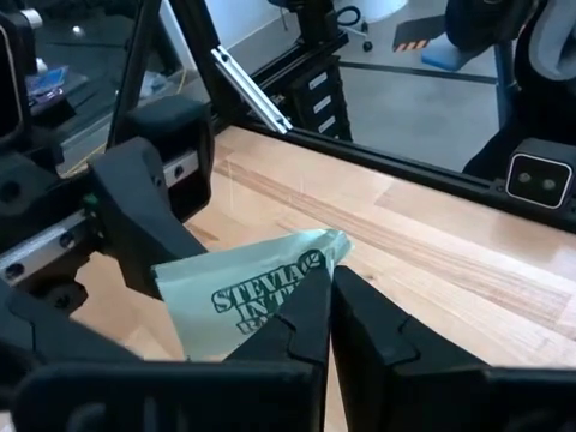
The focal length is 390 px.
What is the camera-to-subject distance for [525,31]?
0.441 metres

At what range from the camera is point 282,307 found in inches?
3.11

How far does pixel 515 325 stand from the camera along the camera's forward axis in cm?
27.1

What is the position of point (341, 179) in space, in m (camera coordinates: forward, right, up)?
(0.437, 0.059, 0.041)

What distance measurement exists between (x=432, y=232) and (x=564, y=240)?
0.100 m

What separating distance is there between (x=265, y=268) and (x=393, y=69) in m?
2.527

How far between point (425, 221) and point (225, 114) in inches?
13.88

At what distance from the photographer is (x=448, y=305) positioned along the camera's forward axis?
294 millimetres

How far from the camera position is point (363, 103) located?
2173mm

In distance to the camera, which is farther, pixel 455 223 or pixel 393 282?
pixel 455 223

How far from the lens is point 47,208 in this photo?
140 millimetres

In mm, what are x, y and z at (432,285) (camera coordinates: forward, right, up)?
(310, 115, -55)

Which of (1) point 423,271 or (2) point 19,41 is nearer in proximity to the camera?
(2) point 19,41

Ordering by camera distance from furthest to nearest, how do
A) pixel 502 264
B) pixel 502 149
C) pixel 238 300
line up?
pixel 502 149, pixel 502 264, pixel 238 300

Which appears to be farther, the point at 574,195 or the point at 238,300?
the point at 574,195

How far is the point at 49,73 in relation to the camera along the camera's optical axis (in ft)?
2.408

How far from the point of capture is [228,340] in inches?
4.35

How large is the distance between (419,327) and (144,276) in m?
0.111

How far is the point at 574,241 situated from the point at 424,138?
157.9cm

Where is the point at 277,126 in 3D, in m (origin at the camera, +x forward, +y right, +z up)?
(0.535, -0.014, 0.123)

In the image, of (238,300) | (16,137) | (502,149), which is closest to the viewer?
(238,300)

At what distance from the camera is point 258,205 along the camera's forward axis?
43.9cm

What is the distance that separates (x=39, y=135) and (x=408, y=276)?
27.4 centimetres
